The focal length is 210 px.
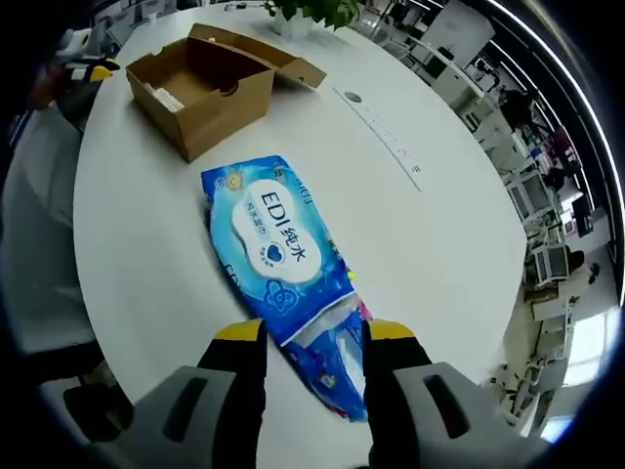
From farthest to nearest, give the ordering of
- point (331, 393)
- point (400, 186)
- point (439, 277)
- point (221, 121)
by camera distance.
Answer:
1. point (400, 186)
2. point (439, 277)
3. point (221, 121)
4. point (331, 393)

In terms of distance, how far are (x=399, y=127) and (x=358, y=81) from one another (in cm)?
18.1

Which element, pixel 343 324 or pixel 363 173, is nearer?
pixel 343 324

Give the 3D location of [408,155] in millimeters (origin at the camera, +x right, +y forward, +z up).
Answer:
(193, 365, 152)

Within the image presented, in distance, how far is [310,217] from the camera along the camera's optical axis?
0.220 m

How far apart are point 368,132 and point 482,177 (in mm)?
452

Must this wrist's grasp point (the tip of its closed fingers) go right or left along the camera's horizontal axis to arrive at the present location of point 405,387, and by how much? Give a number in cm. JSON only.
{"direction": "right", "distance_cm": 1.9}

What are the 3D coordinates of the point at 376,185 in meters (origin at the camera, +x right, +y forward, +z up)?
(0.100, 0.311, 0.073)

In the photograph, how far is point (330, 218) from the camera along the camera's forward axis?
267mm

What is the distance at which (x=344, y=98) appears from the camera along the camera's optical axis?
376mm

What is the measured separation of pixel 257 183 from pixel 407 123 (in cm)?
41.7

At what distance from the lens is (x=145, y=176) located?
21.1 cm

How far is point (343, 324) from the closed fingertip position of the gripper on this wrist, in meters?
0.061

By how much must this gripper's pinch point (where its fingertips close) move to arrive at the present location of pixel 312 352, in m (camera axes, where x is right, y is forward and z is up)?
(-0.013, 0.038, -0.056)

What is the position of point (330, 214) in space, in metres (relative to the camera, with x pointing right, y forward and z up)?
(0.022, 0.270, 0.022)

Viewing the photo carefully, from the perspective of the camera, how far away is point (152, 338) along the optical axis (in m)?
0.157

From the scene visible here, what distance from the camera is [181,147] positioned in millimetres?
214

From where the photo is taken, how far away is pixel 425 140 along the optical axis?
414mm

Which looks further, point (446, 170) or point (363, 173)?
point (446, 170)

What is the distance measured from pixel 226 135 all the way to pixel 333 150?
0.168 meters

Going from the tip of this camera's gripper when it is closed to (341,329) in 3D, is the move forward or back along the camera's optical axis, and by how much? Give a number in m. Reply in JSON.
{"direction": "forward", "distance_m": 0.046}

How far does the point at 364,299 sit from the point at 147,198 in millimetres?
313

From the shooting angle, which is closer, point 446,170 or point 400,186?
point 400,186

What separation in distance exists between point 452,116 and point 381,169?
0.596m

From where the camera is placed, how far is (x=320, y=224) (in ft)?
0.731

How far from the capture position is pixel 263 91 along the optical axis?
0.786 feet

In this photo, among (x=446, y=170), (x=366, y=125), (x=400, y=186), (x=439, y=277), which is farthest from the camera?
(x=446, y=170)
